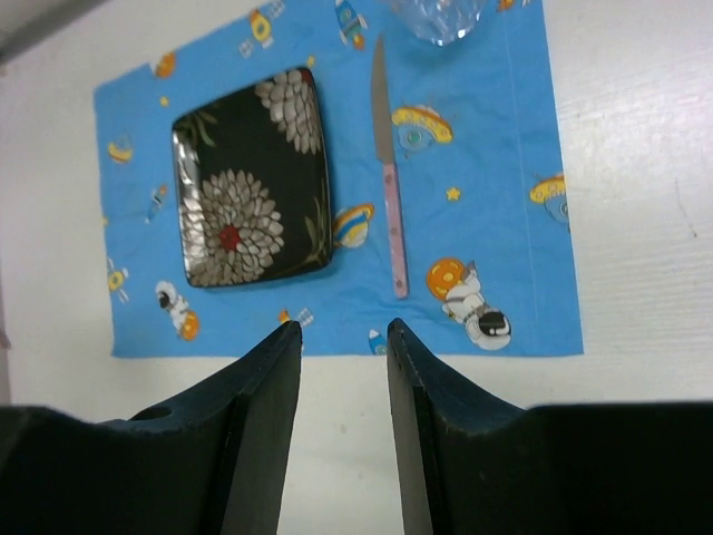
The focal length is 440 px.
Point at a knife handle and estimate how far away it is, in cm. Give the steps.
Pixel: (397, 247)
Edges: (389, 164), (402, 298)
Size in the image = sqrt((402 - 389)**2 + (298 - 164)**2) = 135 px
True size ~ 11.6 cm
Distance = focal length * true size / size in the image = 440 * 11.6 / 135 = 37.8 cm
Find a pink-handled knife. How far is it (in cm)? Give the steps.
Pixel: (380, 91)
Edges: (374, 51), (401, 298)
Size in the image = sqrt((401 - 374)**2 + (298 - 51)**2) = 248 px
True size ~ 22.0 cm
Distance = focal length * true size / size in the image = 440 * 22.0 / 248 = 39.0 cm
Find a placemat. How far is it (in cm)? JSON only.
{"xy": [479, 161], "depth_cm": 35.0}
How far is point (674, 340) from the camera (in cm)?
29.6
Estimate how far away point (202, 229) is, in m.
0.48
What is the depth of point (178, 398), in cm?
8.4
